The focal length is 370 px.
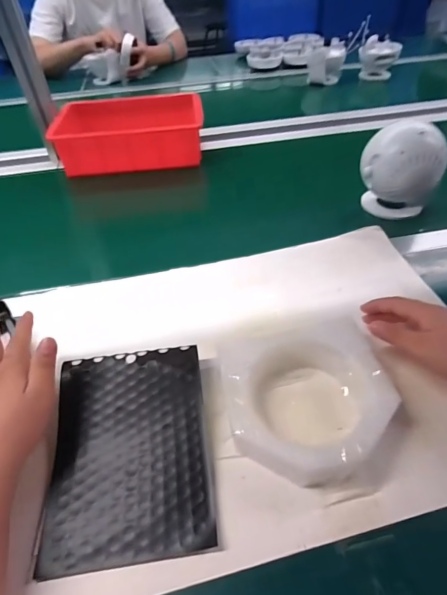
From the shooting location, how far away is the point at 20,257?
0.764m

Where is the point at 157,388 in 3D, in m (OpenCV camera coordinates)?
(-0.064, 0.087, 0.350)

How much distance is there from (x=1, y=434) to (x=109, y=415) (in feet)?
0.288

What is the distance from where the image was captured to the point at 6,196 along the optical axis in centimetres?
71.3

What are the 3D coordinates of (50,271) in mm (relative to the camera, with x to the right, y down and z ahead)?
(-390, -59, 824)

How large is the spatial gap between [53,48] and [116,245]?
80.8 centimetres

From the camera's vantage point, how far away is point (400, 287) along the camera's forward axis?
0.449 metres

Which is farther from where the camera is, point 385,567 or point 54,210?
point 54,210

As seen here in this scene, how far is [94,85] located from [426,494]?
1.379m

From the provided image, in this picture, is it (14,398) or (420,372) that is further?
(420,372)

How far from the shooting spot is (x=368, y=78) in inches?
43.35

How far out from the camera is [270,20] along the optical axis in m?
2.156

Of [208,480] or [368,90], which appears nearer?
[208,480]

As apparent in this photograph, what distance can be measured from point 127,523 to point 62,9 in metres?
1.578

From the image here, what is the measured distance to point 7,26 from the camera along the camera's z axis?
624mm

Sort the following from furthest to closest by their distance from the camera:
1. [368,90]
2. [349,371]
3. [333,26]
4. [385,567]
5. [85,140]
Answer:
1. [333,26]
2. [368,90]
3. [85,140]
4. [349,371]
5. [385,567]

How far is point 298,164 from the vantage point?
76.0cm

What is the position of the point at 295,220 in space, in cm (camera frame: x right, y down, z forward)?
(15.3, -16.3, 78.1)

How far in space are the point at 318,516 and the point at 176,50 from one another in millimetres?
1550

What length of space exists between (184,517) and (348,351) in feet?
0.664

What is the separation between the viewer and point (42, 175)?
762mm

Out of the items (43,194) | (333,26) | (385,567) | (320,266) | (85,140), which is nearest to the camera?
(385,567)

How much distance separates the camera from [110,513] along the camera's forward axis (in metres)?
0.292
